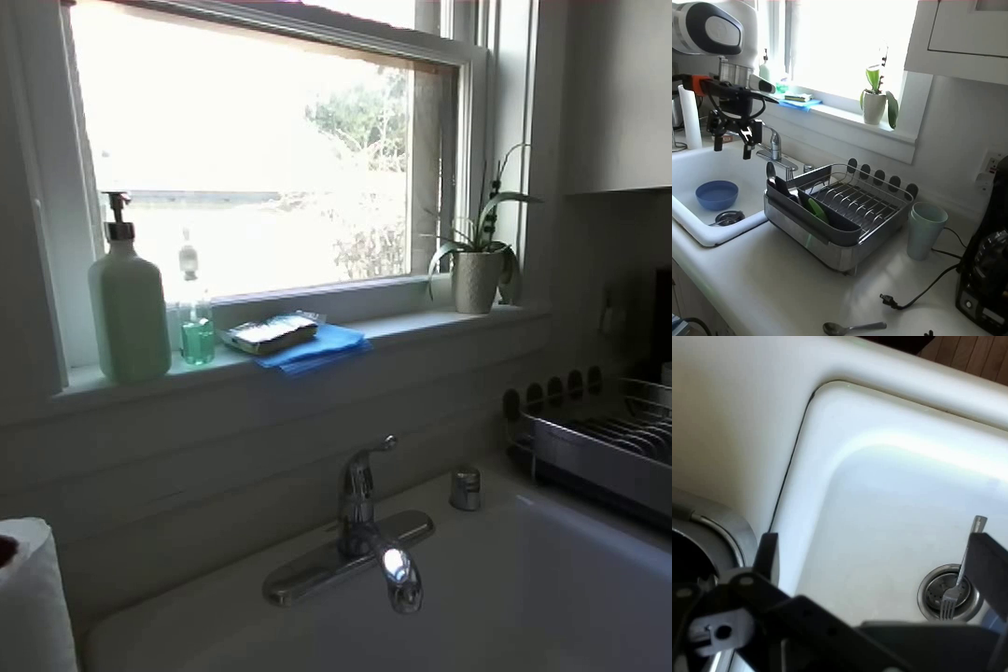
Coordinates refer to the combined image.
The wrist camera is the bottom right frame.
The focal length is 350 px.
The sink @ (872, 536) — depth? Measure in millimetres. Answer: roughly 579 millimetres
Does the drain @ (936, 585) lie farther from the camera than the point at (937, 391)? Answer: yep
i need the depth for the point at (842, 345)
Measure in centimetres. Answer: roughly 35.1 centimetres
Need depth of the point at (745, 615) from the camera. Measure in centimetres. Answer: roughly 10.9 centimetres
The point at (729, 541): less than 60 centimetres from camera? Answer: yep
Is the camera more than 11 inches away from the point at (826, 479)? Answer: yep
